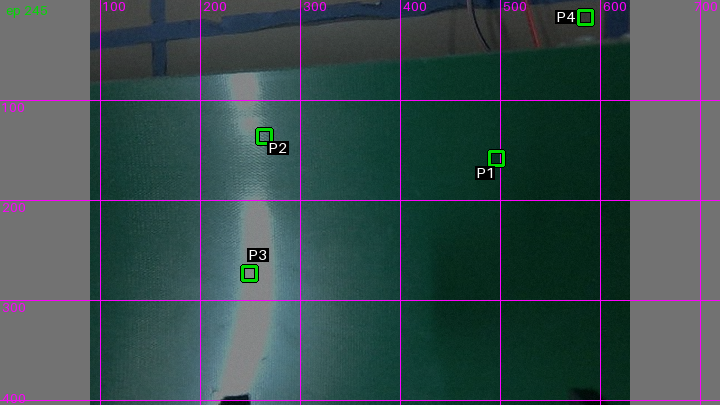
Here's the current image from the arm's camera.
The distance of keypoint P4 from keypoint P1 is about 10 cm.
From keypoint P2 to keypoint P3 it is 6 cm.
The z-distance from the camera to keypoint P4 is 23 cm.
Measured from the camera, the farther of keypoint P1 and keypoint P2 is keypoint P2.
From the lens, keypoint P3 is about 21 cm away.
